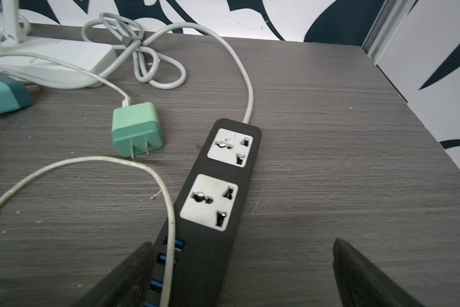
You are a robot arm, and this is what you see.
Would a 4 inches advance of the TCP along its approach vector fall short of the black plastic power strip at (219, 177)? no
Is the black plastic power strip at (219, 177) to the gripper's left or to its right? The black plastic power strip at (219, 177)? left.
